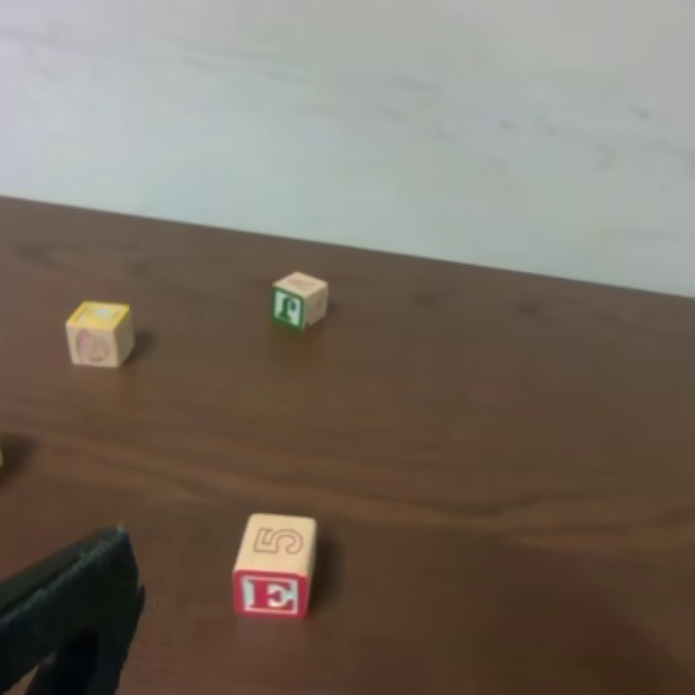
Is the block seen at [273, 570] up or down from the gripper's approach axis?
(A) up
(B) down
(B) down
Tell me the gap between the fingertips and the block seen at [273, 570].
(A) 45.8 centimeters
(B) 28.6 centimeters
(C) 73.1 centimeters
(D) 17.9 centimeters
(D) 17.9 centimeters
